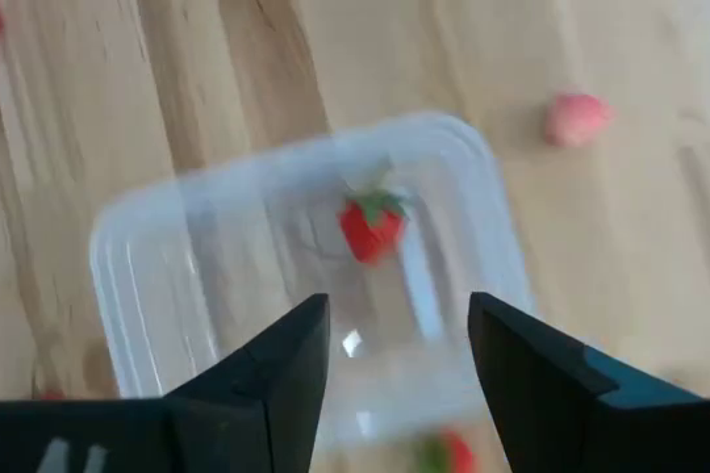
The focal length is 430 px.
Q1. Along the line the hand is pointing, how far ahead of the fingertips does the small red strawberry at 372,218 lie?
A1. 10.5cm

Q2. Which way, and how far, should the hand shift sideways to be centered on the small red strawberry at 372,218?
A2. left 0.6cm

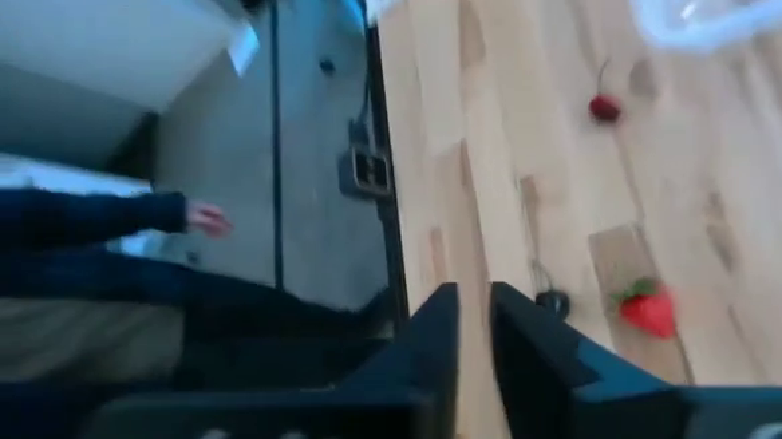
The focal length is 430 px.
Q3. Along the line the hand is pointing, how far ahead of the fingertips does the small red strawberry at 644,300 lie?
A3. 14.4cm

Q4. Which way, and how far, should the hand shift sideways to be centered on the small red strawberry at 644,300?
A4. right 12.2cm

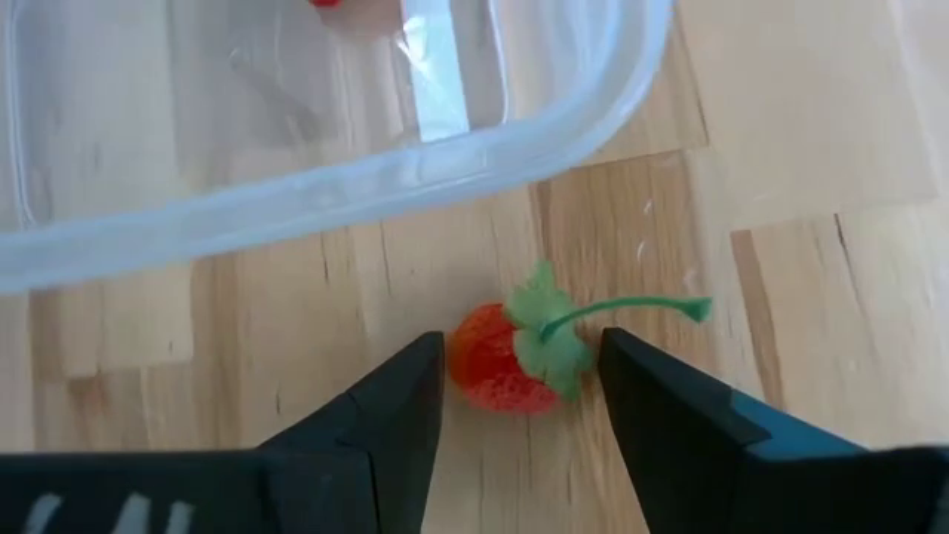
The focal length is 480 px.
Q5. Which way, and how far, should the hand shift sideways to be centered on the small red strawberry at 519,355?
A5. left 0.3cm

